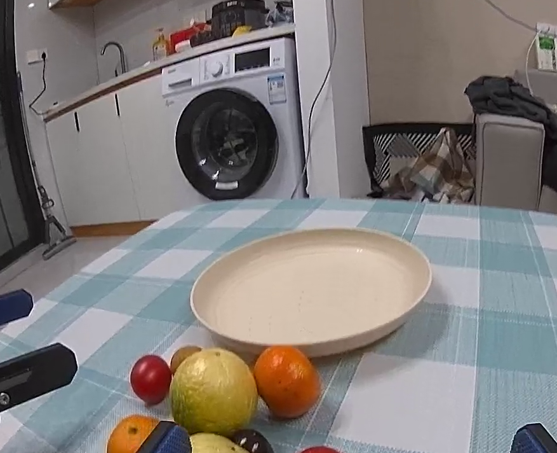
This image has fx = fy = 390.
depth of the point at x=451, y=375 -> 0.21 meters.
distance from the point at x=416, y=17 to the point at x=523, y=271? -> 1.64 meters.
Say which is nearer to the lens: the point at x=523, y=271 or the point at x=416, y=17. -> The point at x=523, y=271.
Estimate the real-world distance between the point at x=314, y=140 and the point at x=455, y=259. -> 1.14 meters.
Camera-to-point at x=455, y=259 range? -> 0.36 meters.
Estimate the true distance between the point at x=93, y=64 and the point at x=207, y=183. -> 1.61 meters.
